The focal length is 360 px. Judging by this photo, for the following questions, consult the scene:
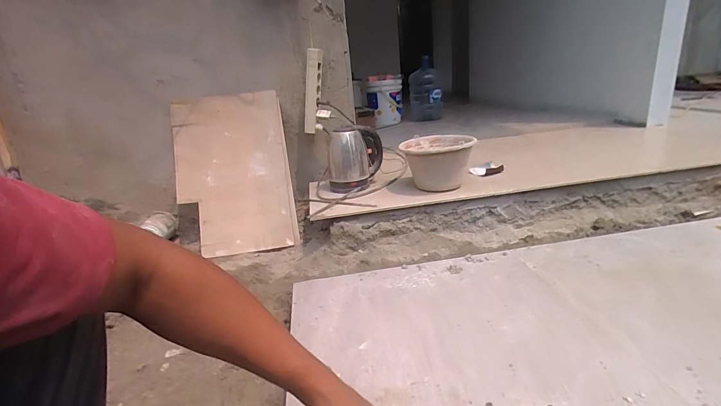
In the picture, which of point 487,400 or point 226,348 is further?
point 487,400

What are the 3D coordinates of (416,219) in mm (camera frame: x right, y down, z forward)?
(180, 52, 1156)

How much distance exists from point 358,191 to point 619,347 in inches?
33.50

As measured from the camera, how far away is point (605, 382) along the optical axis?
1.892 feet

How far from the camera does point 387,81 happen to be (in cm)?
270.9

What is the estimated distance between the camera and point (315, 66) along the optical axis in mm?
1338

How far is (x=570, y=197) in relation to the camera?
48.39 inches

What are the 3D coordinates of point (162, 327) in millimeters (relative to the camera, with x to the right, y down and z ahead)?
(-189, 119, 346)

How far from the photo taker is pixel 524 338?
68.5 centimetres

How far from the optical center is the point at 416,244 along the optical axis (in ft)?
3.745

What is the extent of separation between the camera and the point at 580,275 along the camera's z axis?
2.819ft

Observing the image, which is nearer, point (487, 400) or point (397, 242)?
point (487, 400)

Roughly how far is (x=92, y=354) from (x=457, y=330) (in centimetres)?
59.2

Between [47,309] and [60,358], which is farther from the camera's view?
[60,358]

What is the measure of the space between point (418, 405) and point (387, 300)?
0.280 m

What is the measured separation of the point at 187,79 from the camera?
128.8 cm

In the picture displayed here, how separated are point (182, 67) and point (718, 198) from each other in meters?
1.910

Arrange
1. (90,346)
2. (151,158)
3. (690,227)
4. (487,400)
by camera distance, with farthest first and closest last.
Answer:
1. (151,158)
2. (690,227)
3. (487,400)
4. (90,346)

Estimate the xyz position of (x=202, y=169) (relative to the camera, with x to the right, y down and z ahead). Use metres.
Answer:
(-0.560, -0.120, 1.284)

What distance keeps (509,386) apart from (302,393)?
37.9 centimetres

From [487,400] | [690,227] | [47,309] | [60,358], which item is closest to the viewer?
[47,309]

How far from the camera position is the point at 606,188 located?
1.240m

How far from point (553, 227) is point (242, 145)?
43.84 inches
